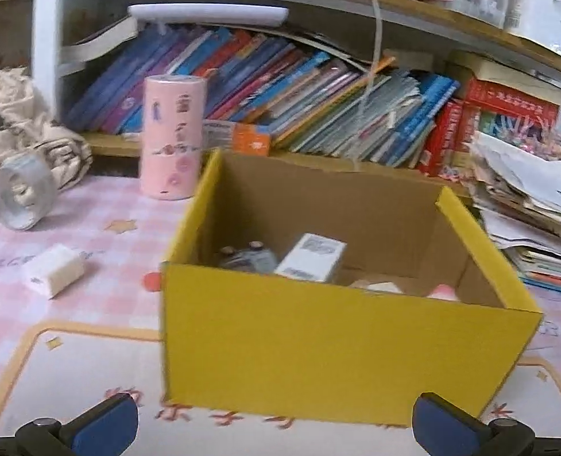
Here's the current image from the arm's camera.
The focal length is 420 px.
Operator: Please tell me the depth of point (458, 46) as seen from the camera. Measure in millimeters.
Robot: 758
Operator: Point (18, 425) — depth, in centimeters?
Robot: 23.7
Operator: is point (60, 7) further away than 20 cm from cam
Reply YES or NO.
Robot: YES
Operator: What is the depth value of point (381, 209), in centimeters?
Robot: 44.8
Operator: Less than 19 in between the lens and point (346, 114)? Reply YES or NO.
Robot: NO
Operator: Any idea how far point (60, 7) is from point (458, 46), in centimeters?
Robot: 71.5
